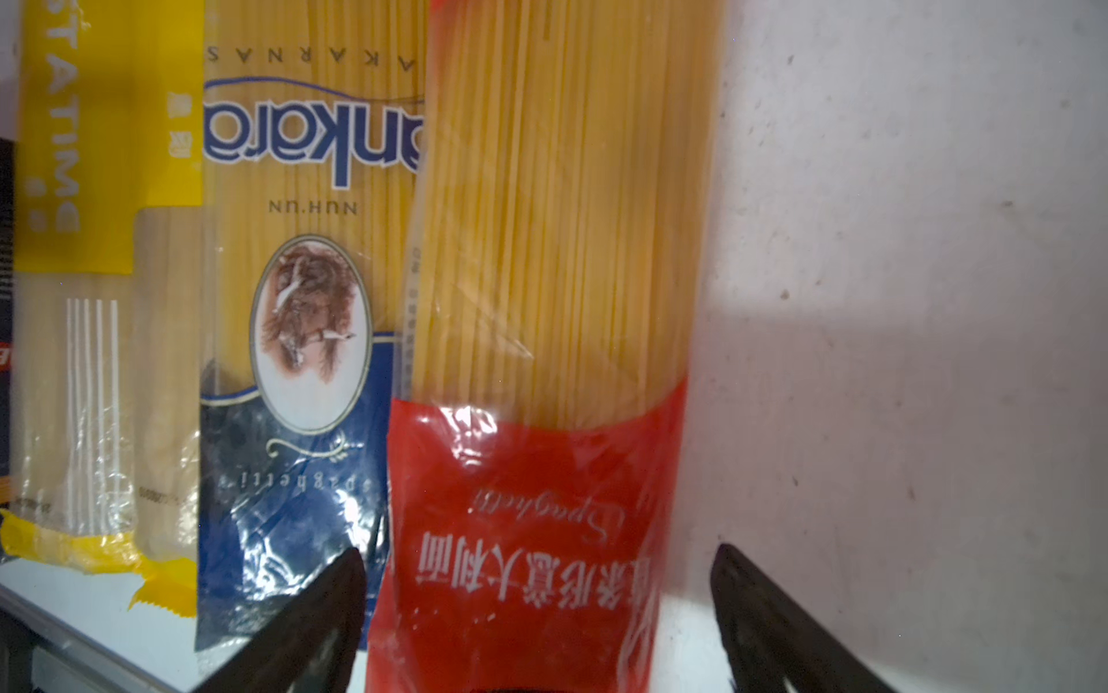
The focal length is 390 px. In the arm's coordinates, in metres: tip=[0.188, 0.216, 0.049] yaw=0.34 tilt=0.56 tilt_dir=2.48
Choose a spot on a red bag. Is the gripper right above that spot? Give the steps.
Red bag: at (534, 468)
Spot straight below the gripper: (530, 562)
Offset right in the picture ≈ 0.001 m
Offset up in the picture ≈ 0.022 m
Picture right, in the arm's axes = (cos(yaw), sin(yaw)) = (cos(0.34), sin(0.34)) = (0.943, 0.333)
Picture up, in the arm's axes = (-sin(yaw), cos(yaw)) = (-0.333, 0.943)
Move = offset right × picture right + offset up × picture up = 0.001 × (0.943, 0.333) + 0.022 × (-0.333, 0.943) = (-0.006, 0.021) m
New position = tip + move = (0.188, 0.216) + (-0.006, 0.021) = (0.182, 0.237) m
Length of the move = √((-0.006)² + 0.021²) = 0.022 m
Lined up (within 0.02 m)? 0.022 ≥ 0.02, so no
